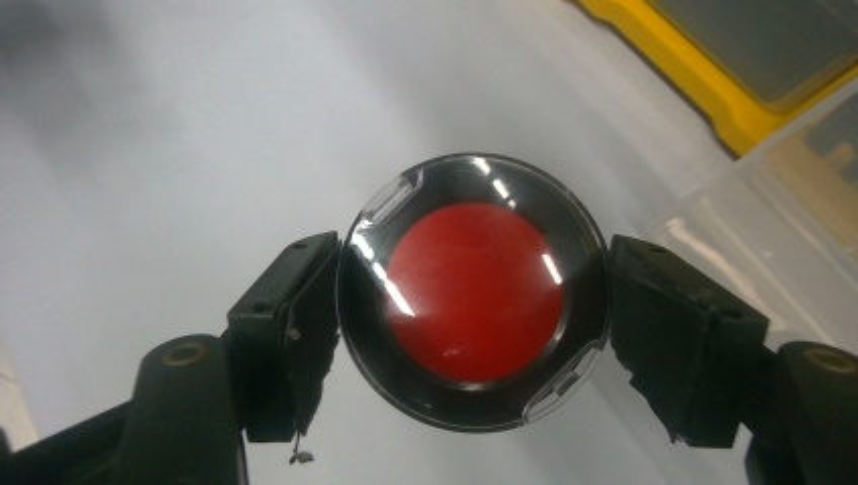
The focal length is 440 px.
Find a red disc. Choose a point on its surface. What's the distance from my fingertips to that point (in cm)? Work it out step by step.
Where the fingertips would meet: pixel (463, 267), depth ≈ 11.2 cm
Red disc: pixel (472, 285), depth ≈ 8.3 cm
Forward = object depth − fingertip depth = 8.3 − 11.2 = -2.9 cm
Right of the fingertips ≈ -0.1 cm
Down from the fingertips ≈ 0.2 cm
Total distance = √(forward² + right² + down²) = √((-2.9)² + (-0.1)² + 0.2²) = 2.9 cm
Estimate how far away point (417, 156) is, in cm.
24.1
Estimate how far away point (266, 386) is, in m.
0.068
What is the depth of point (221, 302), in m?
0.225
